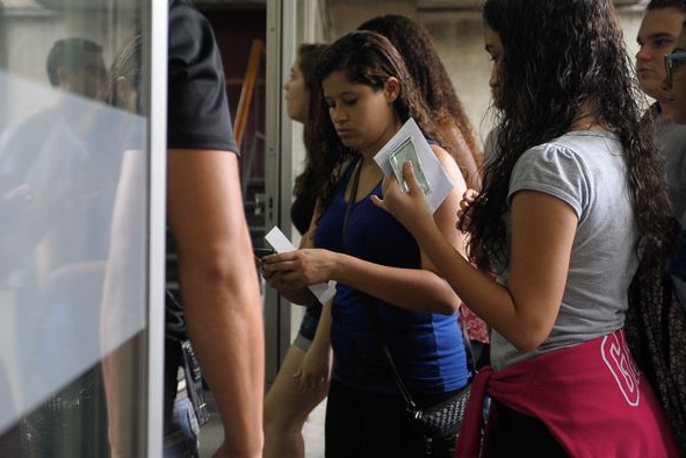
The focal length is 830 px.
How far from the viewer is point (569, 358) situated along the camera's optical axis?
1.38 m

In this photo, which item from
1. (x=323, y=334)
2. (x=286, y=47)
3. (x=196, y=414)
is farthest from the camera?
(x=286, y=47)

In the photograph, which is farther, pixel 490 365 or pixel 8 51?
pixel 490 365

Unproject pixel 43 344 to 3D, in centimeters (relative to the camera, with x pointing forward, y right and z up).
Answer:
(66, -25, -10)

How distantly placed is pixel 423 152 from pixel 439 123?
1.80 ft

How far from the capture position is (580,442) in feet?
4.32

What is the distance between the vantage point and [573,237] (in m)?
1.38

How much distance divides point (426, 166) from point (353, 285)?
0.28 metres

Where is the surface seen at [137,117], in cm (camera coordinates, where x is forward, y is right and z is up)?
(91, -23, 12)

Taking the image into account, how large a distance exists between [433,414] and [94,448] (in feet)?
3.07

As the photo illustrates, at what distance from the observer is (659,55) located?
2.43 meters

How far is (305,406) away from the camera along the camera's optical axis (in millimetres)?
2762

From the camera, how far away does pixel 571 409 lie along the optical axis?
1.34 meters

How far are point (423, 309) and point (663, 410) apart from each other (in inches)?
18.1

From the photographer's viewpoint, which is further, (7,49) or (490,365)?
(490,365)

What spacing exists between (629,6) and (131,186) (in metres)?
13.3

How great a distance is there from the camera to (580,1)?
152 cm

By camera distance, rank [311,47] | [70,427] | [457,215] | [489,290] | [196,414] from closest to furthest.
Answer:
[70,427] → [196,414] → [489,290] → [457,215] → [311,47]

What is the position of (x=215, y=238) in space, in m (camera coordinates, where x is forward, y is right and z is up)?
(1.07, -0.17, -0.01)

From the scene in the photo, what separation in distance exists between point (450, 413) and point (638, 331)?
0.39 metres

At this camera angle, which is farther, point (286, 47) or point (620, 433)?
point (286, 47)

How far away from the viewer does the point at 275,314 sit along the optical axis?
4.48 metres

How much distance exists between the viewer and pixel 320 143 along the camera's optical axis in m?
2.49
